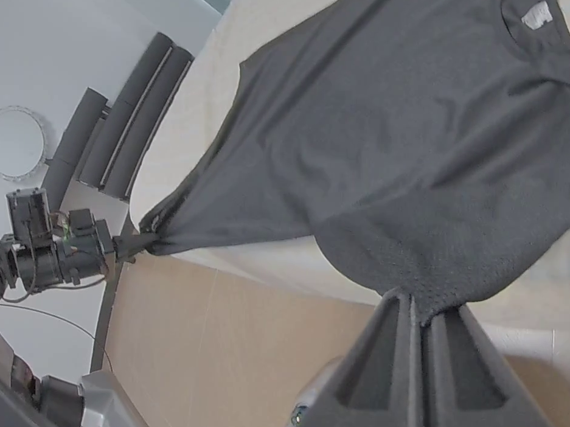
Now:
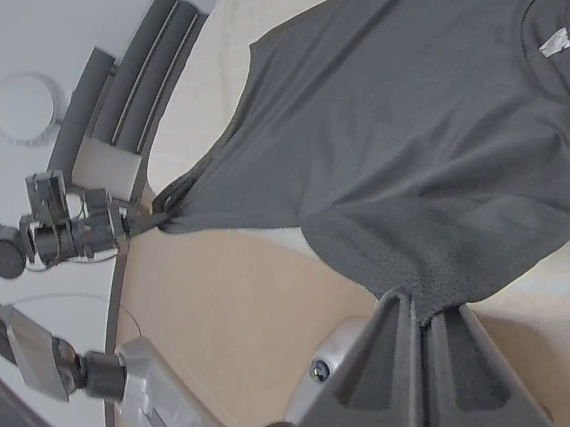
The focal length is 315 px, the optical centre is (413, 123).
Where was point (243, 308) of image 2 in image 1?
[228, 356]
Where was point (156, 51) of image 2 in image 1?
[149, 94]
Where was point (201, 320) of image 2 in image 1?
[185, 369]
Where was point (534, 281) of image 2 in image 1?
[541, 261]
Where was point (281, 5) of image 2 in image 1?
[268, 30]
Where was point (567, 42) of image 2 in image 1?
[548, 15]
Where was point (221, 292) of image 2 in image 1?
[206, 339]
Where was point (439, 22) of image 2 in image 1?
[419, 18]
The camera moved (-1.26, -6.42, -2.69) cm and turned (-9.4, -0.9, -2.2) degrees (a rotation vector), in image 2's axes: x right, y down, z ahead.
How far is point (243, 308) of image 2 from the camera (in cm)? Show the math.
In image 1: (228, 356)
Lens distortion: too large to triangulate
Depth by eye ≈ 96.9 cm
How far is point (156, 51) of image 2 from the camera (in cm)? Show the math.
In image 1: (149, 94)
Lens distortion: too large to triangulate
Depth by eye ≈ 181.4 cm
